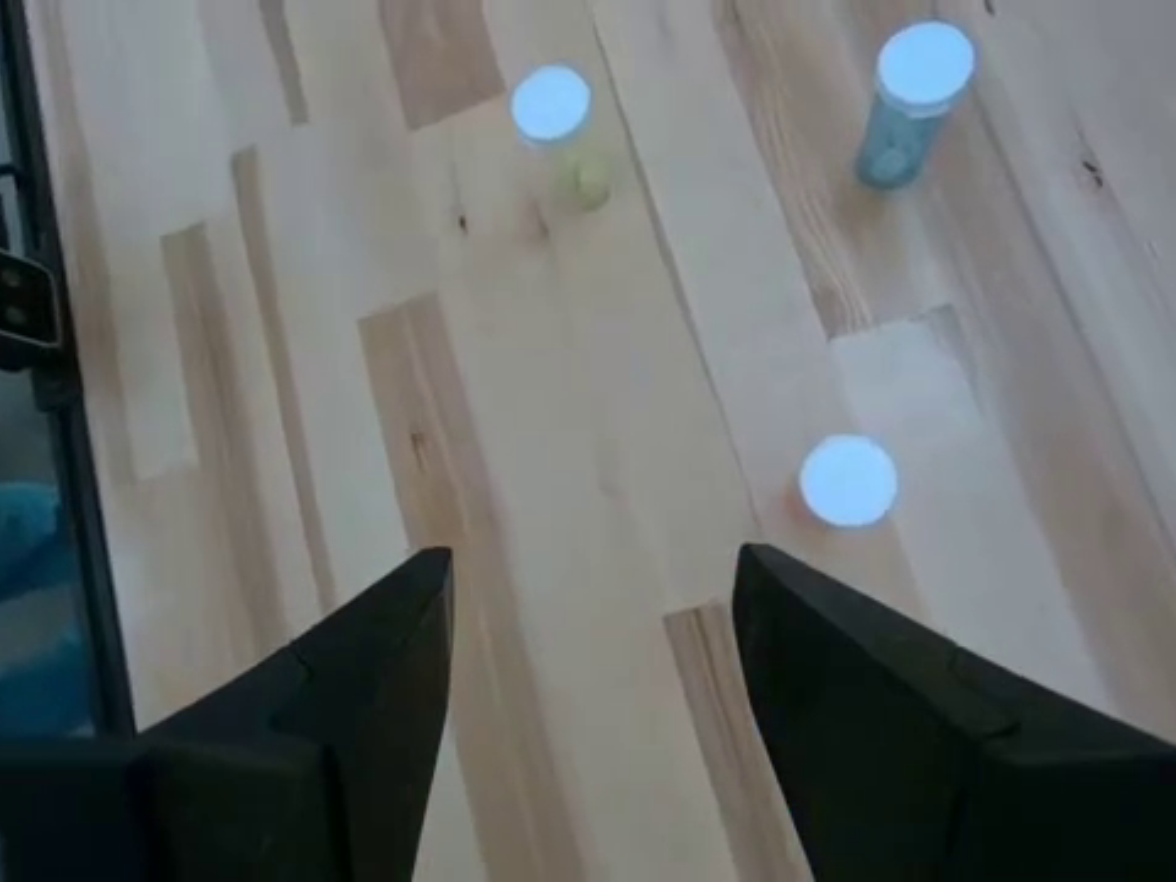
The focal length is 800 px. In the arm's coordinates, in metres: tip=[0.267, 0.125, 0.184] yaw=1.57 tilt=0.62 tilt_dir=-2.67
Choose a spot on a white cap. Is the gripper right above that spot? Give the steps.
White cap: pixel (846, 469)
Where the gripper would land: (717, 592)
Offset right in the picture ≈ 0.043 m
Offset up in the picture ≈ 0.034 m
Picture right, in the arm's axes = (cos(yaw), sin(yaw)) = (cos(1.57), sin(1.57)) = (0.001, 1.000)
Picture up, in the arm's axes = (-sin(yaw), cos(yaw)) = (-1.000, 0.001)
Move = offset right * picture right + offset up * picture up = 0.043 * (0.001, 1.000) + 0.034 * (-1.000, 0.001) = (-0.034, 0.043) m
New position = tip + move = (0.267, 0.125) + (-0.034, 0.043) = (0.233, 0.168) m
Length of the move = sqrt((-0.034)^2 + 0.043^2) = 0.055 m
Lined up (within 0.02 m)? 0.055 >= 0.02, so no
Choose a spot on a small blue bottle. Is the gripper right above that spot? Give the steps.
Small blue bottle: pixel (929, 52)
Where the gripper would land: (717, 592)
Offset right in the picture ≈ 0.075 m
Offset up in the picture ≈ 0.159 m
Picture right, in the arm's axes = (cos(yaw), sin(yaw)) = (cos(1.57), sin(1.57)) = (0.001, 1.000)
Picture up, in the arm's axes = (-sin(yaw), cos(yaw)) = (-1.000, 0.001)
Move = offset right * picture right + offset up * picture up = 0.075 * (0.001, 1.000) + 0.159 * (-1.000, 0.001) = (-0.159, 0.075) m
New position = tip + move = (0.267, 0.125) + (-0.159, 0.075) = (0.108, 0.200) m
Length of the move = sqrt((-0.159)^2 + 0.075^2) = 0.176 m
Lined up (within 0.02 m)? 0.176 >= 0.02, so no
